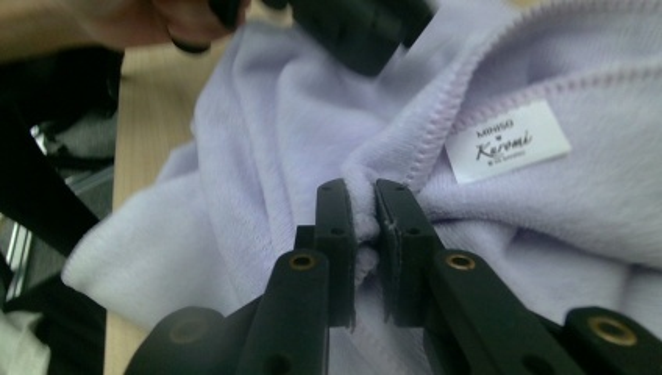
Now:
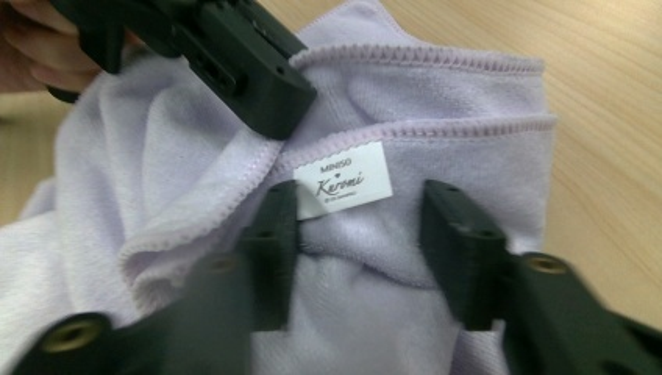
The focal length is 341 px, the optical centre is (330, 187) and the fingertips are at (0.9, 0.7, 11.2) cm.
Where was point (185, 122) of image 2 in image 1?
[314, 90]
